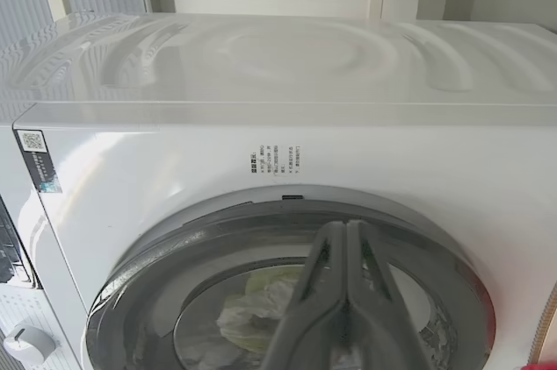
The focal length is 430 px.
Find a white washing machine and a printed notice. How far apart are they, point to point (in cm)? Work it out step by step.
White washing machine: at (140, 158), depth ≈ 37.4 cm
Printed notice: at (276, 158), depth ≈ 37.8 cm
Gap across the image ≈ 11.8 cm
Depth gap = 37.8 − 37.4 = 0.4 cm
Total distance = √(gap across the image² + depth gap²) = √(11.8² + 0.4²) = 11.8 cm
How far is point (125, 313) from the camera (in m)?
0.427
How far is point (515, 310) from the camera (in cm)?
51.3
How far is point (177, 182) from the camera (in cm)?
38.8
